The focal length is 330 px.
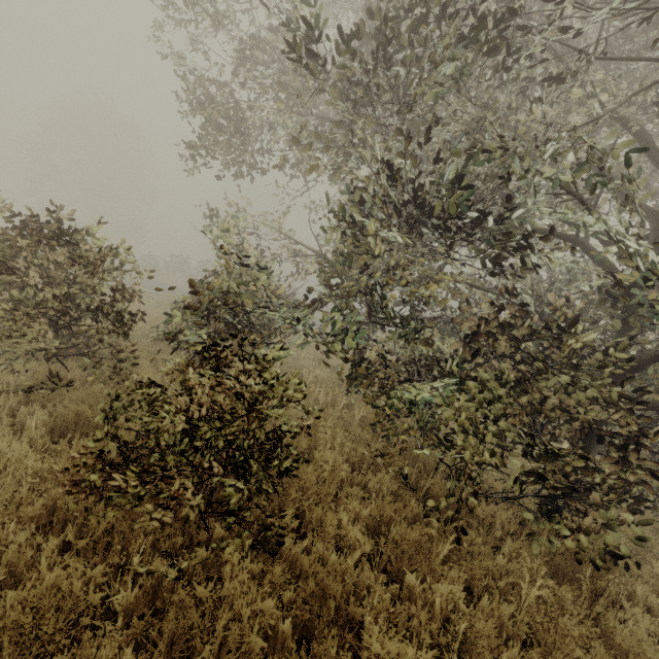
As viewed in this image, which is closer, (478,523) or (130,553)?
(130,553)

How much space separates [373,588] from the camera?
342cm

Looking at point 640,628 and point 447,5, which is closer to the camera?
point 447,5

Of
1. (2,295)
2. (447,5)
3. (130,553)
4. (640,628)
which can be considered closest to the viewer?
(130,553)

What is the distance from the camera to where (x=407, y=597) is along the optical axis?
3551 millimetres

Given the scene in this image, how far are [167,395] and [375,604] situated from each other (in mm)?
2731

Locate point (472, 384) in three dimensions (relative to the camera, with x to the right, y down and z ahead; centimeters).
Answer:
(174, 67, 401)

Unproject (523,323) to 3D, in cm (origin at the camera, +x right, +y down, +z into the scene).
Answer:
(252, -7, 427)

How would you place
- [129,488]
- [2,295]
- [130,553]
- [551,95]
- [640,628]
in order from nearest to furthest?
[129,488]
[130,553]
[640,628]
[551,95]
[2,295]

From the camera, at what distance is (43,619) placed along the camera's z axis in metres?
2.17

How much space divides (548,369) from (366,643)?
3.62 metres

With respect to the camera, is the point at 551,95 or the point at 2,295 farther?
the point at 2,295

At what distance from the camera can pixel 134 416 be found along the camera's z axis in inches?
124

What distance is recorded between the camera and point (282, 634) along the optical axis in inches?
104

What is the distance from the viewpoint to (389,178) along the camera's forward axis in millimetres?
3775

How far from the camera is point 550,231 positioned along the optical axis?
3326mm

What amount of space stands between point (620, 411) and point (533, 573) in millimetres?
2169

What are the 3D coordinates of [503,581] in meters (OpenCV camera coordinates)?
(2.01, 2.91, 3.81)

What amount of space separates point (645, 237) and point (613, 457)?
3.78 metres

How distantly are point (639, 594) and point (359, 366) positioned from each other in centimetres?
476
